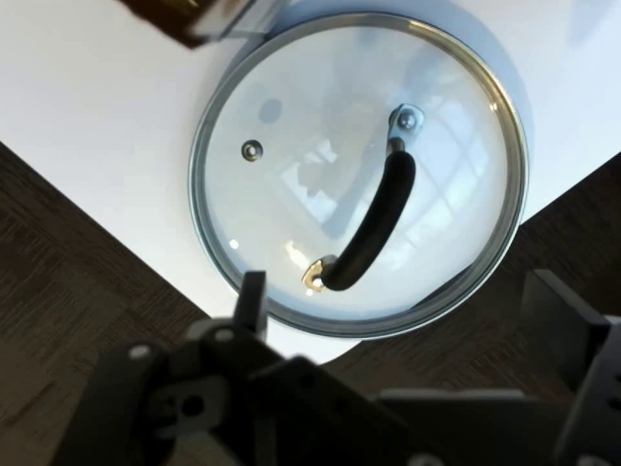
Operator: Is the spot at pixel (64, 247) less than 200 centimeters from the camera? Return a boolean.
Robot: True
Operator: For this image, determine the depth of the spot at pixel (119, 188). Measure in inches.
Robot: Around 10.1 inches.
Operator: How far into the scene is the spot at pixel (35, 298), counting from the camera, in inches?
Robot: Around 39.2 inches.
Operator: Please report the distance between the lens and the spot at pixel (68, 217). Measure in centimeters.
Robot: Around 92.8 centimeters.
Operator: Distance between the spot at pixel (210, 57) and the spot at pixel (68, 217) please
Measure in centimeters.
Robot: Around 81.7 centimeters.
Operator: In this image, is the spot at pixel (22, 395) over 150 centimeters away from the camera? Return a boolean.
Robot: False
